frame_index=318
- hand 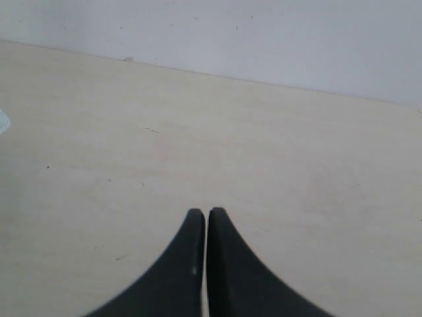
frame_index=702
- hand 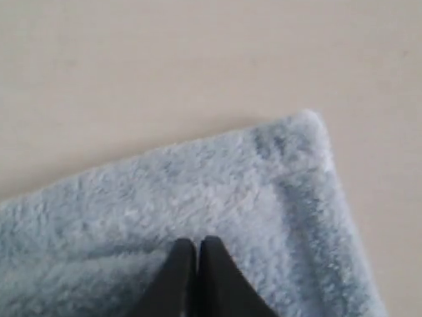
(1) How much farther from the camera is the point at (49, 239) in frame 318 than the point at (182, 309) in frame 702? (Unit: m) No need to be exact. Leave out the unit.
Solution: 0.23
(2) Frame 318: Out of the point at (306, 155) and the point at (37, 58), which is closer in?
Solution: point at (306, 155)
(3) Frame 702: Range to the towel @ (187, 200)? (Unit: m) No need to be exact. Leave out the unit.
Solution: 0.13
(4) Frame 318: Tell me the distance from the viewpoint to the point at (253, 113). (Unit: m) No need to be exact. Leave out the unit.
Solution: 0.55
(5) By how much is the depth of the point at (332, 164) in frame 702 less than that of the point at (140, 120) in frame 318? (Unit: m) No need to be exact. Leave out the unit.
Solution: 0.36
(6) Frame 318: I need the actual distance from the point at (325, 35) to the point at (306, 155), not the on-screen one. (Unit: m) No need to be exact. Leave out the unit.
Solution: 0.26
